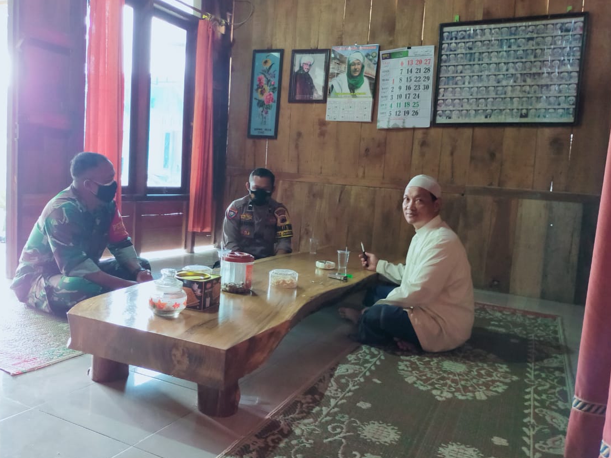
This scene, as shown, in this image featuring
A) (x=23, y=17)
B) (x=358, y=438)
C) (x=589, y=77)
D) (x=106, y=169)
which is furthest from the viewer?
(x=589, y=77)

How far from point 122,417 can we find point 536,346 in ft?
7.25

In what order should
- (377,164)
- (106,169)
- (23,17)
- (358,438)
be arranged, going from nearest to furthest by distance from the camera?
1. (358,438)
2. (106,169)
3. (23,17)
4. (377,164)

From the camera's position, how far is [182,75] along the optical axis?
4918 mm

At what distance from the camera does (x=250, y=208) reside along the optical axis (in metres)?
3.43

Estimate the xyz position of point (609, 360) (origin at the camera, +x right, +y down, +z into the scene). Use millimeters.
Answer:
(755, 327, 1237)

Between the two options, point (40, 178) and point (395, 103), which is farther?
point (395, 103)

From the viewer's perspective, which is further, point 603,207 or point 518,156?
point 518,156

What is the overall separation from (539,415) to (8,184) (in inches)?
134

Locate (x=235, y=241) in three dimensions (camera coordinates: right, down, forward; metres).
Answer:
(-0.49, 0.09, 3.41)

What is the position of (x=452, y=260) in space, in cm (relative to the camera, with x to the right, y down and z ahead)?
(70, 15, 237)

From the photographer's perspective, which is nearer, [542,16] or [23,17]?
[23,17]

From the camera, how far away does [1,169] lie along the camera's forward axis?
5.91 metres

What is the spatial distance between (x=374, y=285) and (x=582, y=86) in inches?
95.7

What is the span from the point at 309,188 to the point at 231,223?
1640 millimetres

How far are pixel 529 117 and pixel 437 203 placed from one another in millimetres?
2038

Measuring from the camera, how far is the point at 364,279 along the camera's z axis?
8.95 ft

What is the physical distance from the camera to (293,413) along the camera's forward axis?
1757 mm

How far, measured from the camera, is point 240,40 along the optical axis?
518 centimetres

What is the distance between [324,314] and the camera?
10.3ft

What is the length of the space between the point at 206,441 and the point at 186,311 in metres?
0.44

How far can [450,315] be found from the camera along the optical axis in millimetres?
2458

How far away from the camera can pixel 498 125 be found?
13.6 ft
